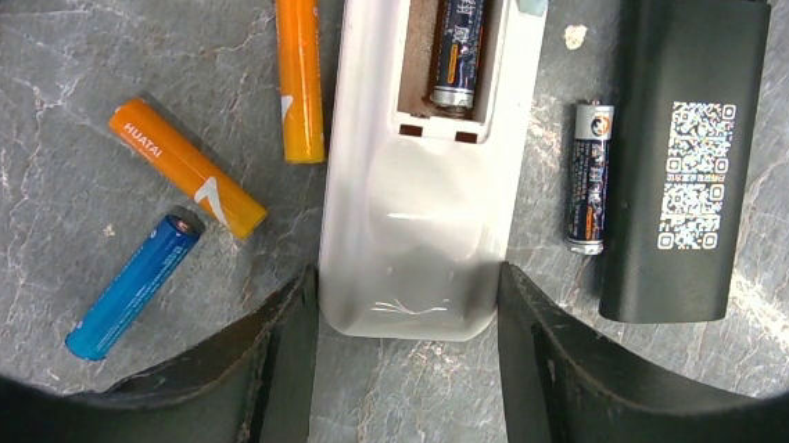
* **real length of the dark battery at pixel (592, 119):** 0.041m
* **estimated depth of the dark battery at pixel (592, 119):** 0.147m
